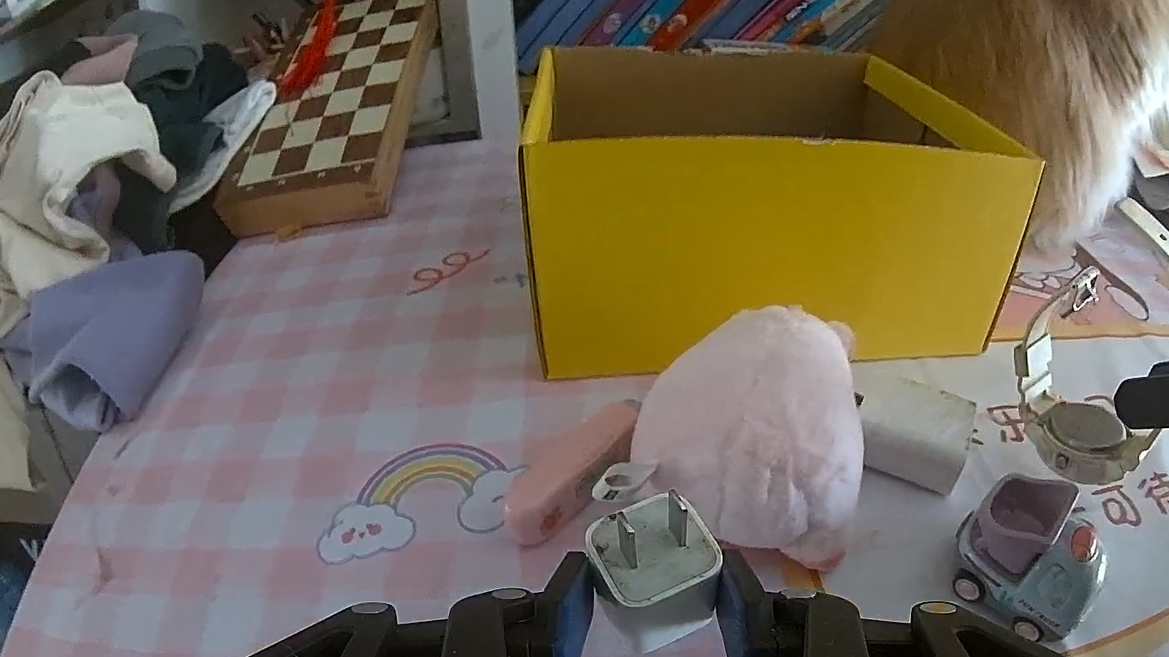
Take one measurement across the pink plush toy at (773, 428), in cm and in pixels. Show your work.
Actual size ≈ 7.2 cm
Endpoints: (648, 393), (863, 454)
Size in the image = √((863 − 648)² + (454 − 393)²) = 223 px
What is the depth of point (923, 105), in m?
0.34
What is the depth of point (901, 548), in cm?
23.2
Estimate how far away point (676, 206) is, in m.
0.24
